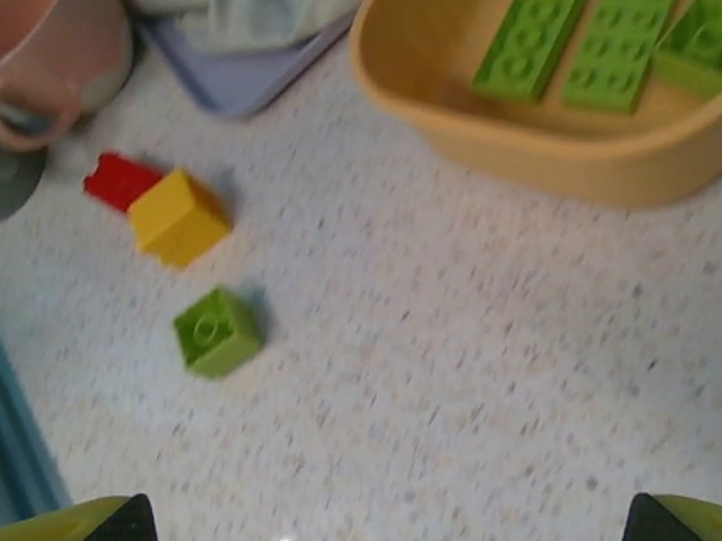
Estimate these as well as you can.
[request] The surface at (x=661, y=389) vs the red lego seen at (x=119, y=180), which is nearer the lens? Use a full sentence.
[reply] Comparing the surface at (x=661, y=389) and the red lego seen at (x=119, y=180), the smaller distance from the camera belongs to the surface at (x=661, y=389).
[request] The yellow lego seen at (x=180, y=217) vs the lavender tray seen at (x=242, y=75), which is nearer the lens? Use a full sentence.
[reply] Comparing the yellow lego seen at (x=180, y=217) and the lavender tray seen at (x=242, y=75), the smaller distance from the camera belongs to the yellow lego.
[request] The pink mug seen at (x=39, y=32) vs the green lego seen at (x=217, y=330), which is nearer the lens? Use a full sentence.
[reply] Comparing the pink mug seen at (x=39, y=32) and the green lego seen at (x=217, y=330), the smaller distance from the camera belongs to the green lego.
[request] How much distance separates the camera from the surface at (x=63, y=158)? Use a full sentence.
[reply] The z-distance from the camera to the surface at (x=63, y=158) is 46.8 centimeters.
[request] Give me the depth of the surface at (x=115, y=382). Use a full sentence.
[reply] The z-distance from the camera to the surface at (x=115, y=382) is 35.8 centimeters.
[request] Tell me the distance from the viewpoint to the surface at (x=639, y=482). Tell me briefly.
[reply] The depth of the surface at (x=639, y=482) is 22.4 centimeters.
